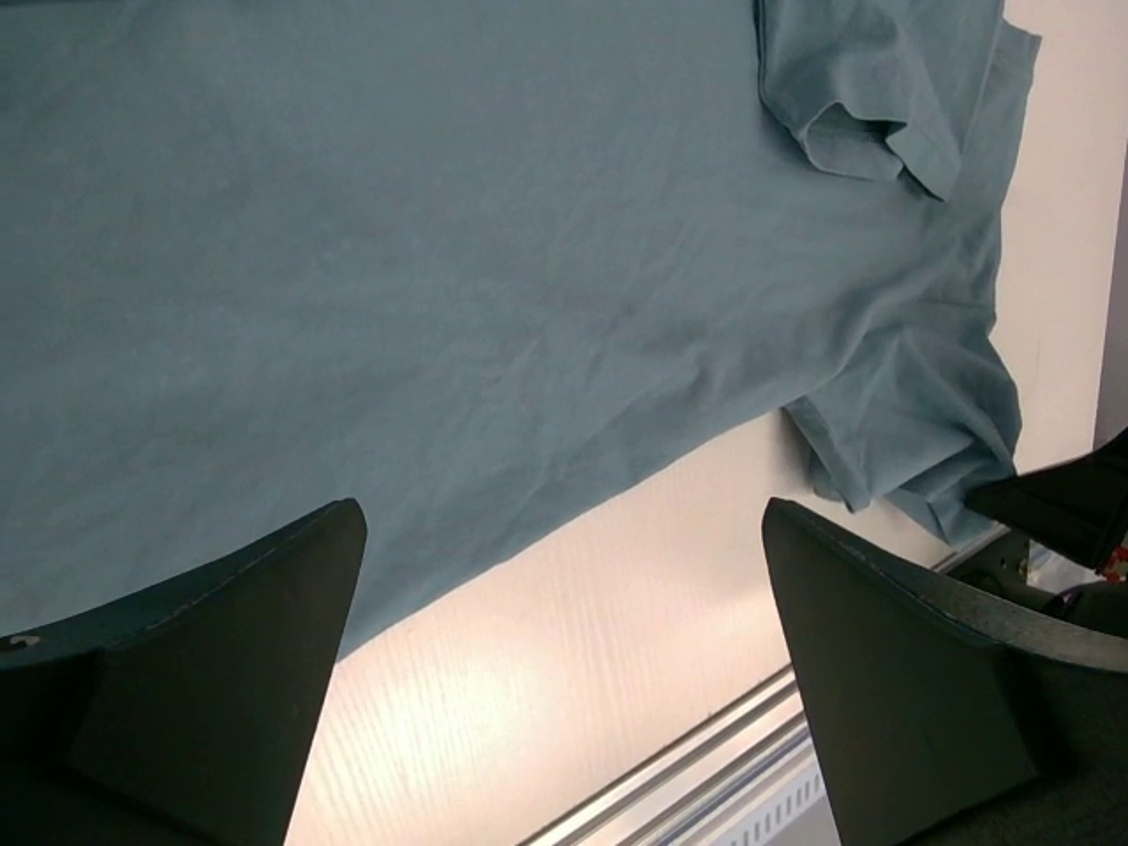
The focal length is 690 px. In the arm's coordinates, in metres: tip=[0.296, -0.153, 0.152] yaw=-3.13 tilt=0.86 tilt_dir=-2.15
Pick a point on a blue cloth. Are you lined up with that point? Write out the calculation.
Blue cloth: at (441, 263)
Going straight down, the gripper lands at: (362, 415)
Gap right in the picture: about 0.034 m
Gap up in the picture: about 0.058 m
Picture right, in the arm's axes = (cos(yaw), sin(yaw)) = (cos(-3.13), sin(-3.13)) = (-1.000, -0.012)
Picture up, in the arm's axes = (-sin(yaw), cos(yaw)) = (0.012, -1.000)
Move = gap right * picture right + gap up * picture up = 0.034 * (-1.000, -0.012) + 0.058 * (0.012, -1.000) = (-0.033, -0.058) m
Target = tip + move = (0.296, -0.153) + (-0.033, -0.058) = (0.263, -0.211) m
Distance to move = sqrt((-0.033)^2 + (-0.058)^2) = 0.067 m
Lined up (within 0.02 m)? 0.067 >= 0.02, so no
